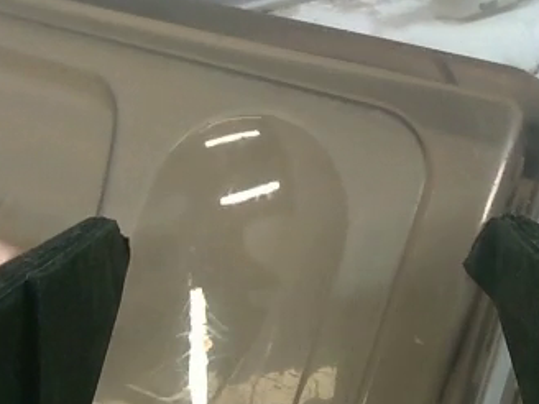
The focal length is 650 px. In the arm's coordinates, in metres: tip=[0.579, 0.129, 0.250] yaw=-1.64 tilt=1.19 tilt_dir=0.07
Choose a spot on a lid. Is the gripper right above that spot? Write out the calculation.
Lid: at (299, 178)
Going straight down, the gripper lands at: (327, 239)
Offset right in the picture ≈ -0.007 m
Offset up in the picture ≈ 0.017 m
Picture right, in the arm's axes = (cos(yaw), sin(yaw)) = (cos(-1.64), sin(-1.64)) = (-0.069, -0.998)
Picture up, in the arm's axes = (-sin(yaw), cos(yaw)) = (0.998, -0.069)
Move = offset right × picture right + offset up × picture up = -0.007 × (-0.069, -0.998) + 0.017 × (0.998, -0.069) = (0.017, 0.006) m
New position = tip + move = (0.579, 0.129) + (0.017, 0.006) = (0.596, 0.135) m
Distance to move = √(0.017² + 0.006²) = 0.018 m
Lined up (within 0.02 m)? 0.018 < 0.02, so yes
